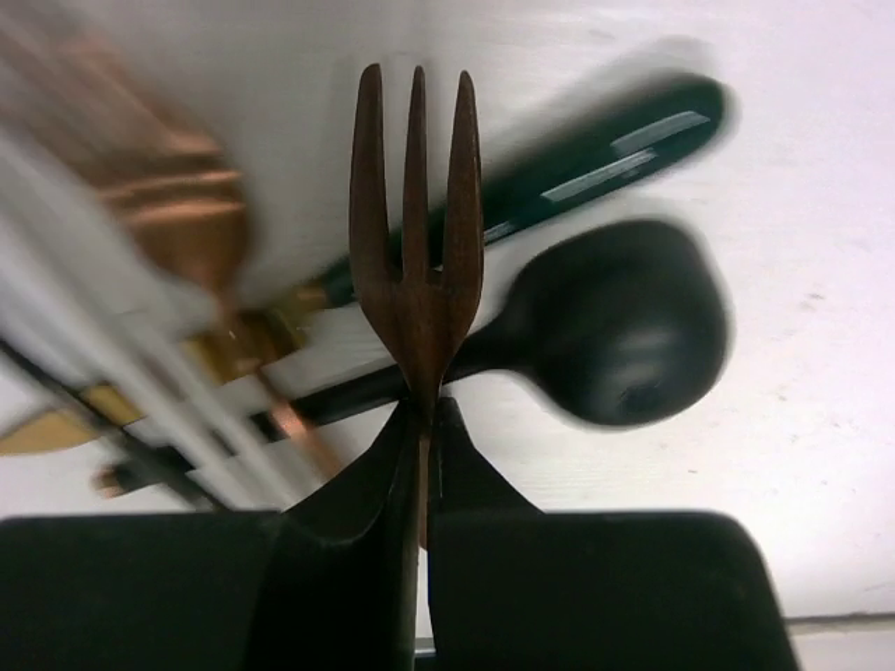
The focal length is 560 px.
[request] In top-left-origin pixel coordinates, would checking whether the y of the dark-handled knife @ x=602, y=147 is below the y of the black spoon @ x=631, y=329 numerically return true?
[reply] yes
[request] If y grows downward from the top of the photo, does the copper spoon @ x=183, y=210 have a smaller y than the black spoon @ x=631, y=329?
[reply] yes
[request] Reading this image like a line of English text, which would you reach first, the copper spoon @ x=183, y=210 or the dark-handled knife @ x=602, y=147?
[reply] the copper spoon
[request] With x increasing to the right across the image, is the x-coordinate of the copper spoon @ x=183, y=210 greater than that of the copper-brown fork @ x=417, y=252?
[reply] no
